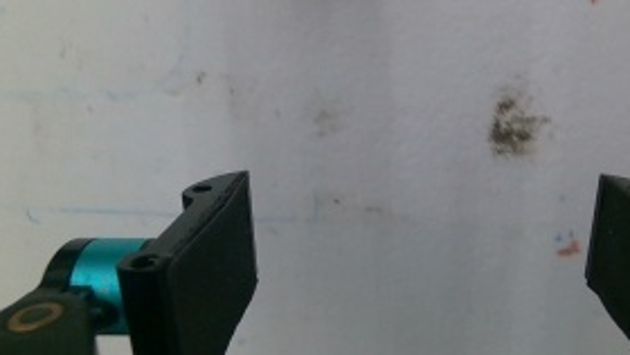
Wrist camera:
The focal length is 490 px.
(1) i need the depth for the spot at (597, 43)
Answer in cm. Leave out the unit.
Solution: 17.0
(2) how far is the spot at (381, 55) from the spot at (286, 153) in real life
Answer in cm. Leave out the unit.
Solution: 5.7
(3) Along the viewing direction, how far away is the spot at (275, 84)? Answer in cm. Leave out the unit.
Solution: 20.7
